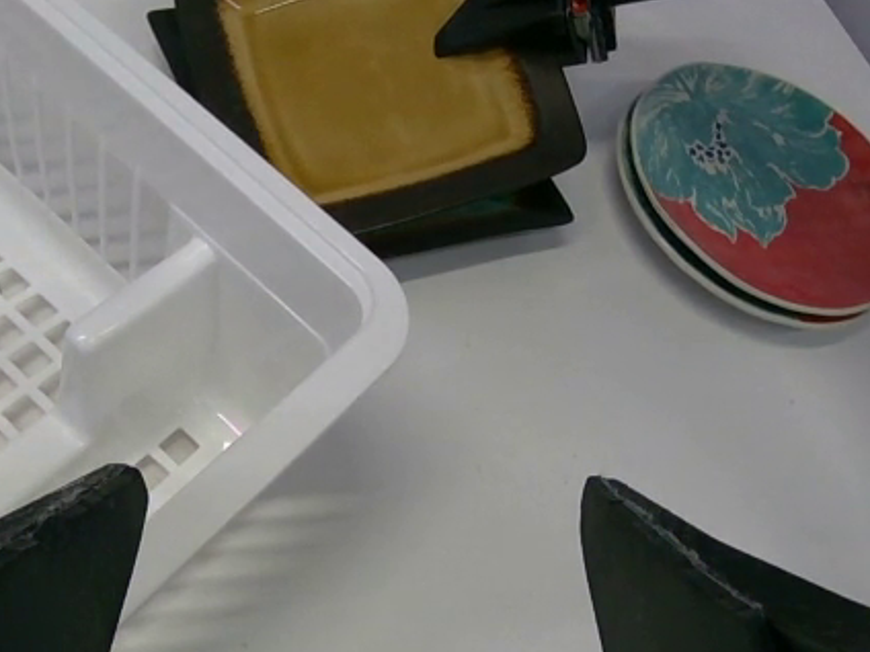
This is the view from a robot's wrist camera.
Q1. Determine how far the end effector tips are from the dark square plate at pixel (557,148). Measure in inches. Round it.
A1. Approx. 14 inches

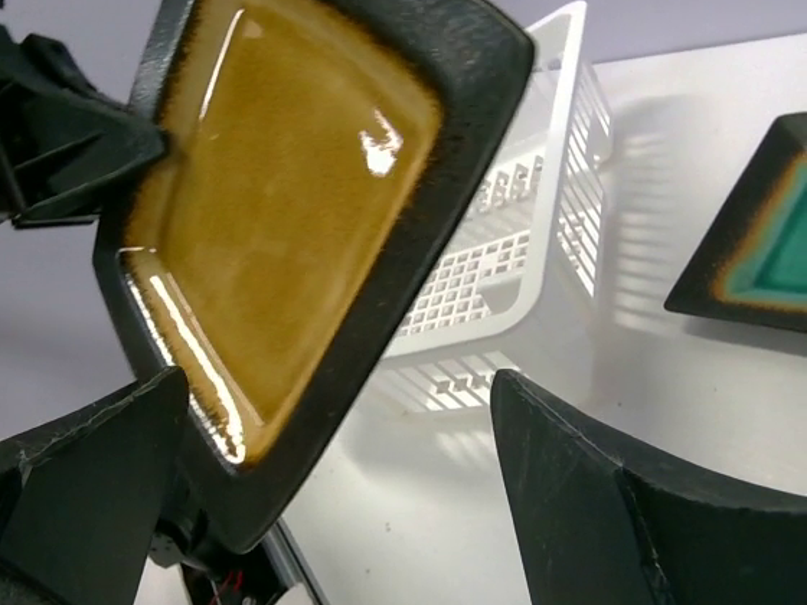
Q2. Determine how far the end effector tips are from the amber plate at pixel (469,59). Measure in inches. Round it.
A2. Approx. 3 inches

